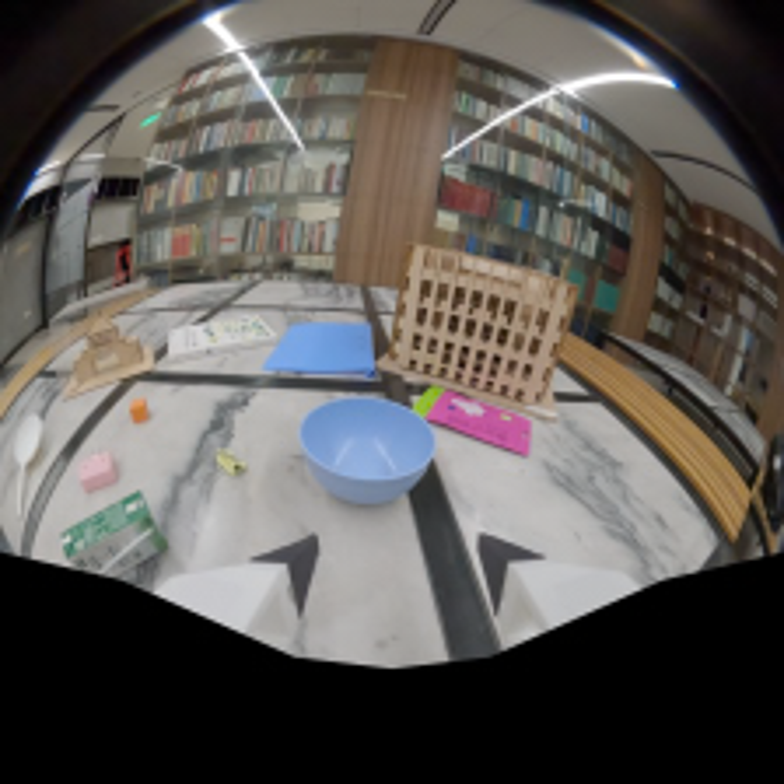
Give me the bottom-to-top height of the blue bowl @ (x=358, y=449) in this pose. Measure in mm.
75 mm.
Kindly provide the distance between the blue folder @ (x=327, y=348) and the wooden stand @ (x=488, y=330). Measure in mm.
364 mm.
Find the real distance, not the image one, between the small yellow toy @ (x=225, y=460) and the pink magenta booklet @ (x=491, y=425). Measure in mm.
419 mm.
